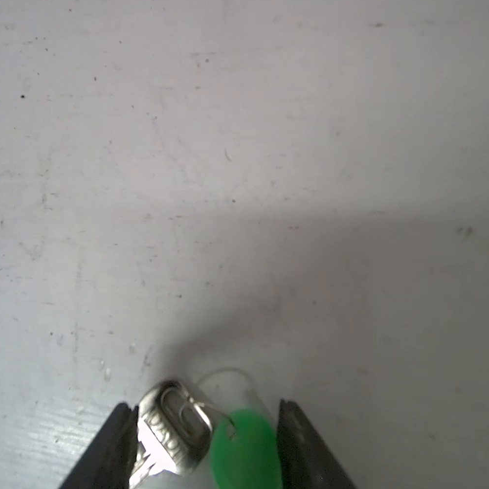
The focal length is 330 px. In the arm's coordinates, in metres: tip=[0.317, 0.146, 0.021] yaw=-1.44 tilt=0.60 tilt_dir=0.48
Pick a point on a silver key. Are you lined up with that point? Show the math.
Silver key: at (174, 424)
Where the gripper would land if it went straight down: (211, 403)
Error right in the image ≈ -0.012 m
Error up in the image ≈ -0.006 m
Image right, in the arm's axes = (cos(yaw), sin(yaw)) = (cos(-1.44), sin(-1.44)) = (0.130, -0.991)
Image up, in the arm's axes = (-sin(yaw), cos(yaw)) = (0.991, 0.130)
Move = error right × image right + error up × image up = -0.012 × (0.130, -0.991) + (-0.006) × (0.991, 0.130) = (-0.008, 0.011) m
New position = tip + move = (0.317, 0.146) + (-0.008, 0.011) = (0.309, 0.157) m
Distance to move = √((-0.008)² + 0.011²) = 0.014 m
Lined up (within 0.02 m)? 0.014 < 0.02, so yes
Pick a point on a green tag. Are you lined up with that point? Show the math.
Green tag: at (243, 452)
Where the gripper would land if it went straight down: (211, 403)
Error right in the image ≈ 0.011 m
Error up in the image ≈ -0.009 m
Image right, in the arm's axes = (cos(yaw), sin(yaw)) = (cos(-1.44), sin(-1.44)) = (0.130, -0.991)
Image up, in the arm's axes = (-sin(yaw), cos(yaw)) = (0.991, 0.130)
Move = error right × image right + error up × image up = 0.011 × (0.130, -0.991) + (-0.009) × (0.991, 0.130) = (-0.007, -0.012) m
New position = tip + move = (0.317, 0.146) + (-0.007, -0.012) = (0.310, 0.134) m
Distance to move = √((-0.007)² + (-0.012)²) = 0.014 m
Lined up (within 0.02 m)? 0.014 < 0.02, so yes
